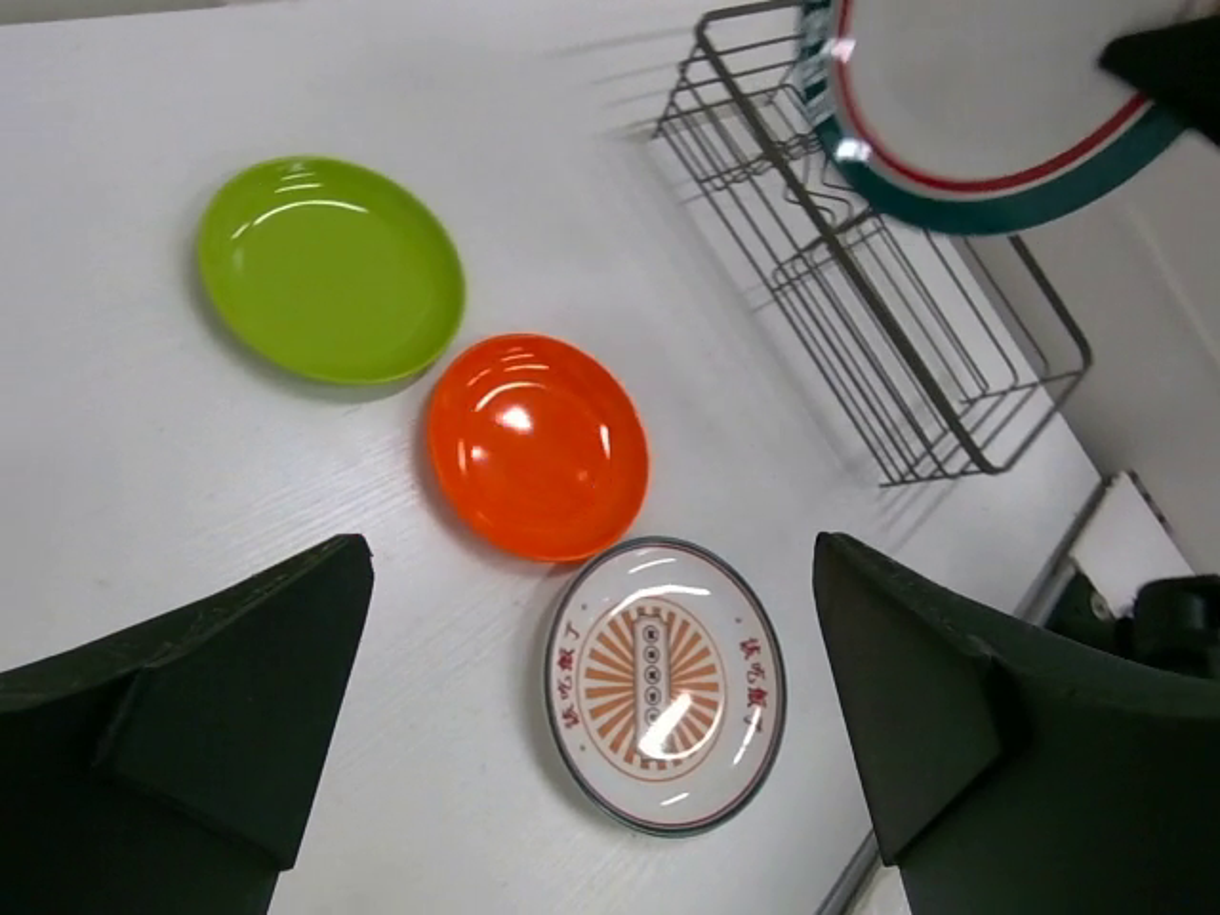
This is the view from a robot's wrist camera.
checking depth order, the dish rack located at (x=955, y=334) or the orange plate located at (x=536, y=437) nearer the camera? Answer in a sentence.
Out of the dish rack located at (x=955, y=334) and the orange plate located at (x=536, y=437), closest to the camera is the orange plate.

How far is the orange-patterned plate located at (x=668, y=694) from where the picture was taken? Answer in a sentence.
Along the camera's viewing axis, the orange-patterned plate located at (x=668, y=694) is 46.9 cm out.

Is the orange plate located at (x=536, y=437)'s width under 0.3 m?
yes

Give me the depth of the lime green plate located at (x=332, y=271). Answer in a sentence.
The z-distance from the camera to the lime green plate located at (x=332, y=271) is 44.2 cm.

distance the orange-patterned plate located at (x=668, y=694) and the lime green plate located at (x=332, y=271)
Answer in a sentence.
Between the orange-patterned plate located at (x=668, y=694) and the lime green plate located at (x=332, y=271), the distance is 33.0 cm.

